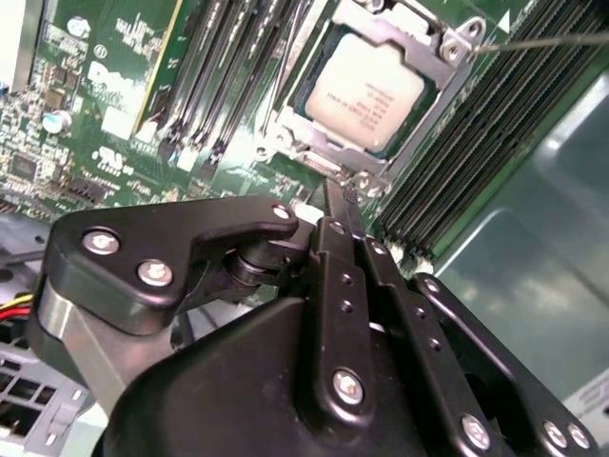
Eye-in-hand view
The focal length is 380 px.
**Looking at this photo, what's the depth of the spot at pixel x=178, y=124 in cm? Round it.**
17

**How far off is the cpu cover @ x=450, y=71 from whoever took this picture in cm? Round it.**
16

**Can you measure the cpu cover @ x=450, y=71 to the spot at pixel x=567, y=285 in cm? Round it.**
10

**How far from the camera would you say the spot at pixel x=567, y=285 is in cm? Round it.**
14

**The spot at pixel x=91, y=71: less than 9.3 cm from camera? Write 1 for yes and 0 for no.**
0

